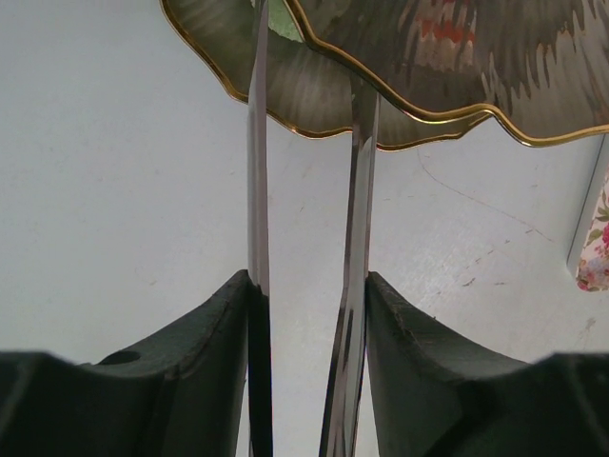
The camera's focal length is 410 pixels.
How far is point column 241, row 195 from where the picture was taken? [inches] Round it.
About 10 in from the camera.
How far is the tier at column 500, row 68 from where the picture was taken? [inches] Round it.
About 5 in from the camera.
How far is point column 102, row 78 from where the picture was taken? [inches] Round it.
About 9 in from the camera.
How far is point column 483, row 286 from where the picture was taken? [inches] Round it.
About 13 in from the camera.
